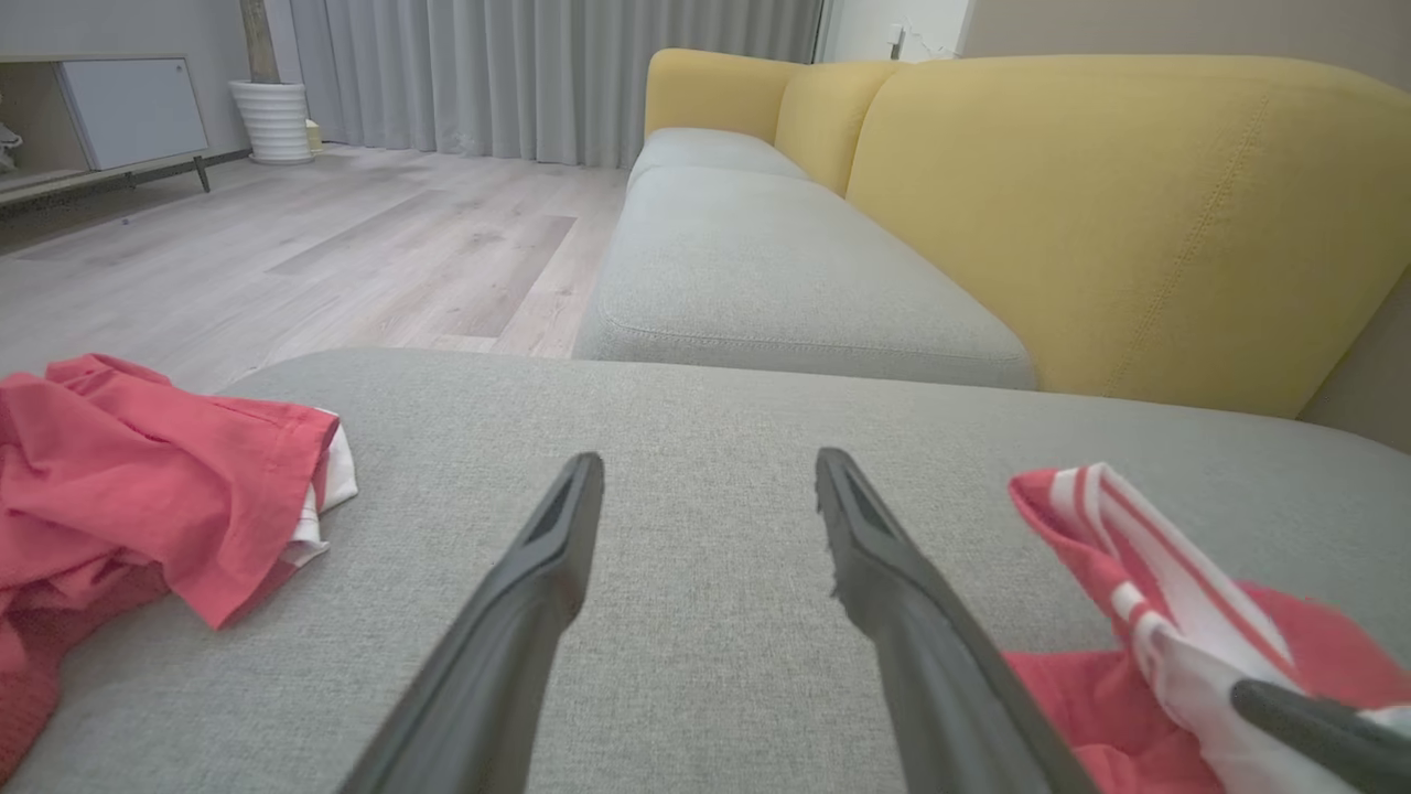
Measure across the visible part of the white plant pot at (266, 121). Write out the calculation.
Actual size ≈ 28.7 cm
Edge pixels: (245, 124), (305, 117)
Apparent size = √((305 - 245)² + (124 - 117)²) = 60 px
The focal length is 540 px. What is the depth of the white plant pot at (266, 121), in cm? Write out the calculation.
Depth = focal length × actual size / apparent size = 540 × 28.7 / 60 = 258.3 cm
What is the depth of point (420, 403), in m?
0.35
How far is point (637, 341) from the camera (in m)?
0.59
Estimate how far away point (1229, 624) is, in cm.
14.8
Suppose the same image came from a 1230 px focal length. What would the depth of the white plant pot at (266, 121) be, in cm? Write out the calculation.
Depth = focal length × actual size / apparent size = 1230 × 28.7 / 60 = 588.4 cm
